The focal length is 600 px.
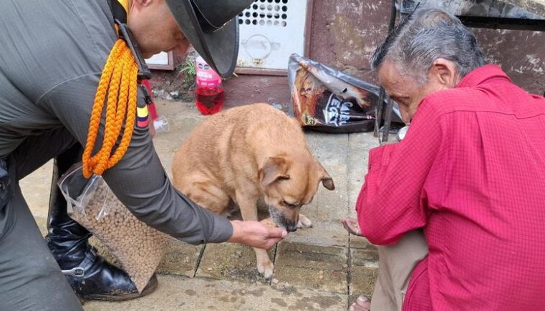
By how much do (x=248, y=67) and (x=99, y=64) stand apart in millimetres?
3425

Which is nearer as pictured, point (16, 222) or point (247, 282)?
point (16, 222)

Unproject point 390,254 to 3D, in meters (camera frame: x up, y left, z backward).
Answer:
(-0.45, -0.54, -2.78)

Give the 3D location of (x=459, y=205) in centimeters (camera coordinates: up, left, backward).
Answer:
(-19, -72, -235)

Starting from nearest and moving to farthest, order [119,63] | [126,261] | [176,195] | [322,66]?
1. [119,63]
2. [176,195]
3. [126,261]
4. [322,66]

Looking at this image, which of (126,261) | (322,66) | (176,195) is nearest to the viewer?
(176,195)

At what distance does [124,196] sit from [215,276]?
4.11 ft

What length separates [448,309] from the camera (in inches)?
98.2

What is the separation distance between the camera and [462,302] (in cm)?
243

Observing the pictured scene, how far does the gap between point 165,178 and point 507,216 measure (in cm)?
135

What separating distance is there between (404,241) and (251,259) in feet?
4.03

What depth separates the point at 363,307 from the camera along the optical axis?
10.3ft

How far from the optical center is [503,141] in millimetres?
2249

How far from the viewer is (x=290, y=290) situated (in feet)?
11.1

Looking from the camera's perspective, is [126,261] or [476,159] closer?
[476,159]

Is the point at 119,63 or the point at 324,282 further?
the point at 324,282

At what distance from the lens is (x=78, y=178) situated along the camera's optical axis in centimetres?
292

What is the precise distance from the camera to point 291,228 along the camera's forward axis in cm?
362

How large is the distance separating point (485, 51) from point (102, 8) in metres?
3.79

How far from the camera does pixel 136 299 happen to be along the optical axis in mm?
3261

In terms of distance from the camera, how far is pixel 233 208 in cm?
418

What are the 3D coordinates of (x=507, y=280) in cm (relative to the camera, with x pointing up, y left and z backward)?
(-48, -90, -233)

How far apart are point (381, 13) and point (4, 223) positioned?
12.0 feet
